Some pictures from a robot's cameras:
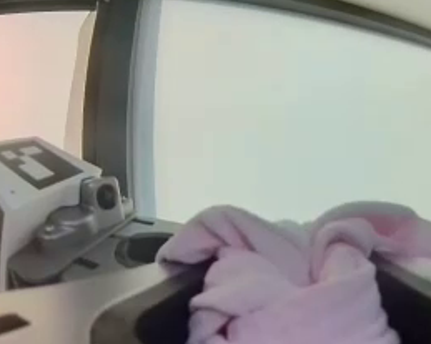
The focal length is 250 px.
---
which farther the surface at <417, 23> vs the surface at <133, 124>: surface at <417, 23>
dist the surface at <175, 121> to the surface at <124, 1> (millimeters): 377
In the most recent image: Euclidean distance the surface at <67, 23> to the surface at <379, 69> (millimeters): 1154
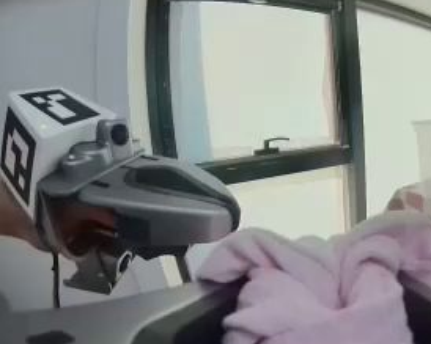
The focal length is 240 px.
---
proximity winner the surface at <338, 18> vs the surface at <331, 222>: surface at <338, 18>
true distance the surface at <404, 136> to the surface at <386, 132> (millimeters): 180
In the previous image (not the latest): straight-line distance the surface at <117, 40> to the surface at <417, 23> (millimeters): 1237
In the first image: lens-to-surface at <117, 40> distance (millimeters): 625
